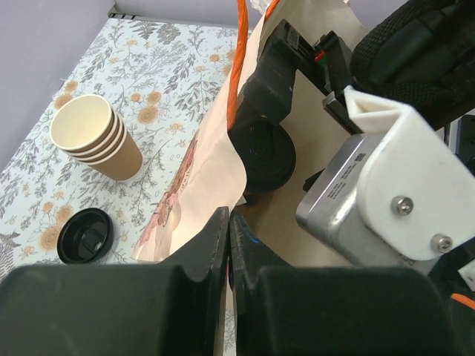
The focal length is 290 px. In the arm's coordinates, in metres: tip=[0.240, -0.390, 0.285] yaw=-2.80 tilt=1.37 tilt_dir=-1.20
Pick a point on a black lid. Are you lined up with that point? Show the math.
Black lid: at (86, 236)
Where the gripper would land, going straight down: (261, 287)
Offset right in the image ≈ -0.266 m
Offset up in the image ≈ 0.078 m
Image right, in the arm's axes = (cos(yaw), sin(yaw)) = (cos(-2.80), sin(-2.80)) = (-0.942, -0.335)
Image up, in the arm's axes = (-sin(yaw), cos(yaw)) = (0.335, -0.942)
Move = offset right × image right + offset up × image up = -0.266 × (-0.942, -0.335) + 0.078 × (0.335, -0.942) = (0.277, 0.016) m
Target = tip + move = (0.240, -0.390) + (0.277, 0.016) = (0.517, -0.374) m
Distance to move = √(0.277² + 0.016²) = 0.277 m
Lined up (within 0.02 m)? 0.277 ≥ 0.02, so no
